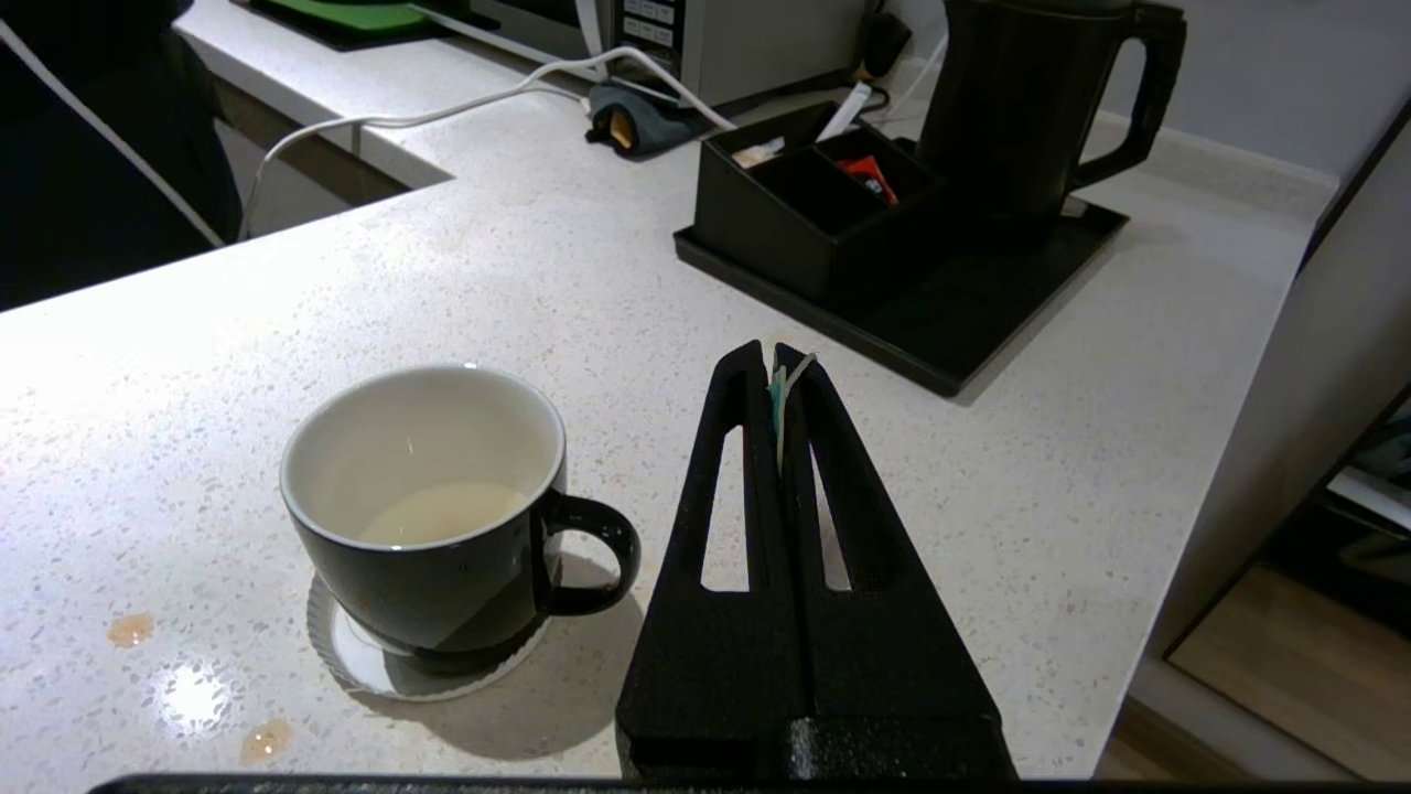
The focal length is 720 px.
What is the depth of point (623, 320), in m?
0.469
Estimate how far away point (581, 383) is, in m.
0.418
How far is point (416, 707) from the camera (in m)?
0.266
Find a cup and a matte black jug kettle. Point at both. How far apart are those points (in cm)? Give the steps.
Cup: at (423, 478), depth ≈ 27.1 cm
Matte black jug kettle: at (1031, 53), depth ≈ 50.1 cm
Difference across the image ≈ 43.2 cm
Depth difference = 50.1 − 27.1 = 23.0 cm
Total distance = √(difference across the image² + depth difference²) = √(43.2² + 23.0²) = 48.9 cm
